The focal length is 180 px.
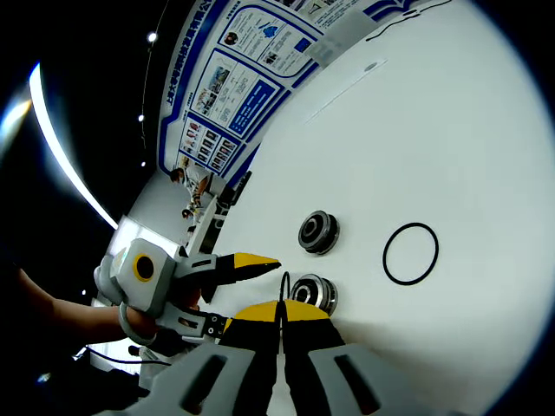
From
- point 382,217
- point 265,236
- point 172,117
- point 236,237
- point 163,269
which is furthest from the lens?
point 172,117

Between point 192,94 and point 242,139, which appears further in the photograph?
point 242,139

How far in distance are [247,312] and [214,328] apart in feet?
0.29

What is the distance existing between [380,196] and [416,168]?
43 millimetres

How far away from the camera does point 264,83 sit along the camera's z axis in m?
1.85

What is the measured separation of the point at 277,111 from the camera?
219.3 centimetres

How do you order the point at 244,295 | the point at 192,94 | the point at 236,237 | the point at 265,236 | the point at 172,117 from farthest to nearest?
the point at 172,117, the point at 192,94, the point at 236,237, the point at 265,236, the point at 244,295

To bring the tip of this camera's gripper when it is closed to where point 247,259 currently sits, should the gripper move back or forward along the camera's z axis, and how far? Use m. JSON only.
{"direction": "forward", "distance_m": 0.059}

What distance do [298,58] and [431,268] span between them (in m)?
2.27

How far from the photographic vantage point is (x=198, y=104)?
2219 millimetres

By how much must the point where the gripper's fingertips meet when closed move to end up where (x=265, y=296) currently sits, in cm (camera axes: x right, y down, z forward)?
(-2.3, 4.4, 9.3)

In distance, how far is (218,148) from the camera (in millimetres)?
3006

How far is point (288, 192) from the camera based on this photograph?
321mm

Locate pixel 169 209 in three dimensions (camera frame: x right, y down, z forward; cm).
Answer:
(-278.1, -12.3, 398.6)

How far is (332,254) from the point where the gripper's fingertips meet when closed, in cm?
6.4

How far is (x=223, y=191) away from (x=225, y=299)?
2186 mm

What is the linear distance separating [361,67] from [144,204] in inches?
195.12

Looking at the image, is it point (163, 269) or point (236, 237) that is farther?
point (236, 237)

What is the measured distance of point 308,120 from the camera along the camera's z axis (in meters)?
0.45

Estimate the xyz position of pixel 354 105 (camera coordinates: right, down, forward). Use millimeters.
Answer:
(132, -197, 271)

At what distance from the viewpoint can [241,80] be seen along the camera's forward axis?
6.009 feet

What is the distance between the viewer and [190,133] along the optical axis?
2780 millimetres

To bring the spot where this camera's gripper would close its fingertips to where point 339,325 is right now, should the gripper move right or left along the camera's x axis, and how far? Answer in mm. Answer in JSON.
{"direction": "right", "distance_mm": 41}

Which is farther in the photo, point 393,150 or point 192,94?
point 192,94

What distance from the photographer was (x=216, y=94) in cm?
204.2

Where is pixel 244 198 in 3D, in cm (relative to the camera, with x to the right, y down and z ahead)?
(-12.4, -5.4, 60.8)

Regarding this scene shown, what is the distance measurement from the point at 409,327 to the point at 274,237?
0.23 metres
